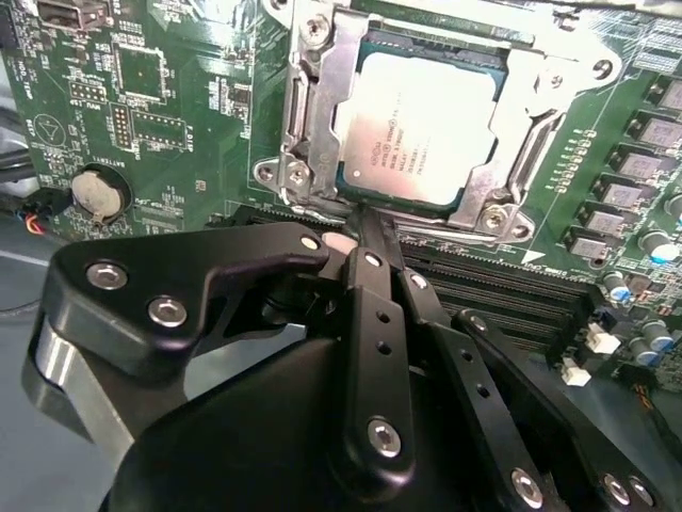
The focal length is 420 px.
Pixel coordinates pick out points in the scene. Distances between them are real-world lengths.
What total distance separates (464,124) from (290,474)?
0.11 meters

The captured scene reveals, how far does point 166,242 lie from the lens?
0.277 ft

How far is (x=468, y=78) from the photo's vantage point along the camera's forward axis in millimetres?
120

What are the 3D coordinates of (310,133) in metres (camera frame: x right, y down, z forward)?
(-0.009, -0.039, 0.137)

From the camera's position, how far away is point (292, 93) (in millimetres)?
132

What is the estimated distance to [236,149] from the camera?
5.99 inches

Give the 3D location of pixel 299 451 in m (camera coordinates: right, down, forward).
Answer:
(-0.006, 0.030, 0.063)

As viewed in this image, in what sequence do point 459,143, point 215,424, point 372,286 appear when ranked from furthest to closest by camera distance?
point 459,143, point 372,286, point 215,424

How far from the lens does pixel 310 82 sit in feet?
0.42

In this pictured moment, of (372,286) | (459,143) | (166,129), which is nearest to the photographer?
(372,286)

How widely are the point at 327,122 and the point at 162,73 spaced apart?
0.06 meters

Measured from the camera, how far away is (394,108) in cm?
12.8

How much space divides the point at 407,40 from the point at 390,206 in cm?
5.4

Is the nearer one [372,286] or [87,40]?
[372,286]

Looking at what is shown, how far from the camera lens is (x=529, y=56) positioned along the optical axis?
0.12 meters

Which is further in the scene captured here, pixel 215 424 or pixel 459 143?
pixel 459 143

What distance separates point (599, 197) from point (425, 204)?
56mm

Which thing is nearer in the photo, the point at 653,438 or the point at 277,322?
the point at 277,322

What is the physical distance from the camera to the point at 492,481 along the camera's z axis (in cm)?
6.5

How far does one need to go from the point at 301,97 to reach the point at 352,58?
20mm

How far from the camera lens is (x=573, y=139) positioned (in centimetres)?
13.2

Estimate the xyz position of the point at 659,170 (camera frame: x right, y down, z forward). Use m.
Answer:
(0.102, -0.027, 0.133)
